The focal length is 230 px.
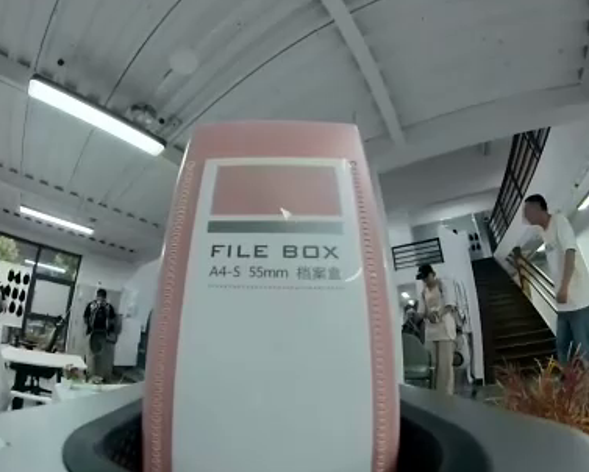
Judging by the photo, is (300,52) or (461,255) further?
(461,255)

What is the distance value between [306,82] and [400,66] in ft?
2.42

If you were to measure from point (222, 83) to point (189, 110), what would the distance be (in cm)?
40.5

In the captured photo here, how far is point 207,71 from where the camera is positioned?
1.56 metres

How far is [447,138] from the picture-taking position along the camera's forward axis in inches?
75.88

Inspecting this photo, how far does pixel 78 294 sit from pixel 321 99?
5397 millimetres

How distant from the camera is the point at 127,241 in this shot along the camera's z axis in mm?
4218

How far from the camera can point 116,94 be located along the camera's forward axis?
1.56m

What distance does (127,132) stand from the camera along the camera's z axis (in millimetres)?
1535

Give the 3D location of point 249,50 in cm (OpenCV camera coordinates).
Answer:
(-29.0, -132.6, 145.8)

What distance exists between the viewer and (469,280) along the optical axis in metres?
3.10

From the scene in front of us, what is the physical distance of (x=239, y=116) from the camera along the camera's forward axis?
199.9 cm

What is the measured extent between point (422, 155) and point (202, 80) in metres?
2.04

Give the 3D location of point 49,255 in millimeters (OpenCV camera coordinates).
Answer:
(-5233, 290, 3550)

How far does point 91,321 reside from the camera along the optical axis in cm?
326.4

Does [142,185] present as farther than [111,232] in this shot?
No

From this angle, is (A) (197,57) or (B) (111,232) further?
(B) (111,232)

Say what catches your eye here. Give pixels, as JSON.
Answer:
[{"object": "white spine label", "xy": [275, 369]}]
